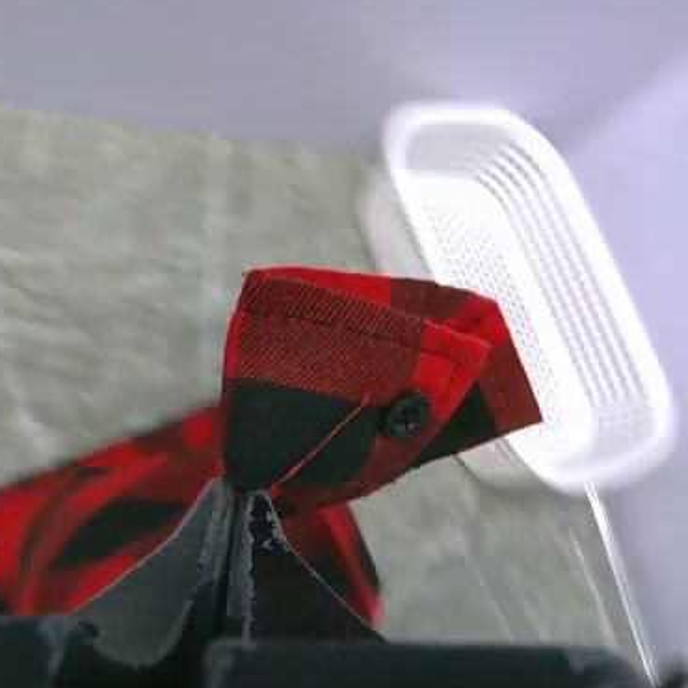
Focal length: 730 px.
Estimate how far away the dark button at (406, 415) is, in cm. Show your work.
True span ≈ 1.1 cm
Edge pixels: (386, 436), (425, 397)
Span in pixels = √((425 − 386)² + (436 − 397)²) = 55 px
Depth = focal length × true span ÷ span in pixels = 730 × 1.1 ÷ 55 = 14.6 cm
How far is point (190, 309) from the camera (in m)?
0.560
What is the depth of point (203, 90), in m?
0.579
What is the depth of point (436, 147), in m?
0.691
